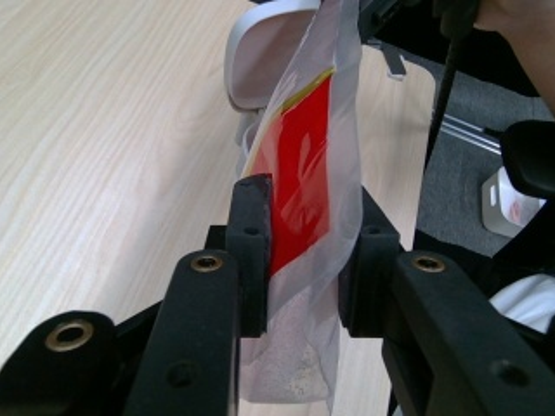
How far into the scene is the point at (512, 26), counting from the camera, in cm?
roughly 29.6 cm
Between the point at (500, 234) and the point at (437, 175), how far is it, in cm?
roughly 25.5 cm
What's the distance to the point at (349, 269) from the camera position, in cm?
roughly 8.8 cm
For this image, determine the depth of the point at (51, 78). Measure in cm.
roughly 37.5 cm
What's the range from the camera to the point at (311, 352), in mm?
roughly 96 mm
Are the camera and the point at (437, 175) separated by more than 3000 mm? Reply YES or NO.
NO
